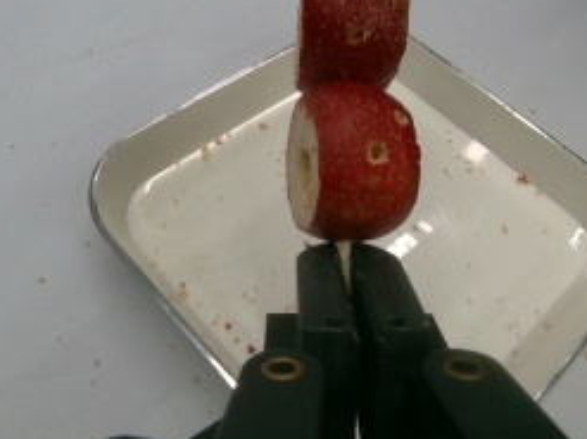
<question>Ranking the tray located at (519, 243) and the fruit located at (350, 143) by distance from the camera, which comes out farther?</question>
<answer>tray</answer>
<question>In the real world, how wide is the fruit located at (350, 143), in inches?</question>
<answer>1.0</answer>
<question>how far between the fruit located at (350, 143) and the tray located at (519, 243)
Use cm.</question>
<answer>12.7</answer>
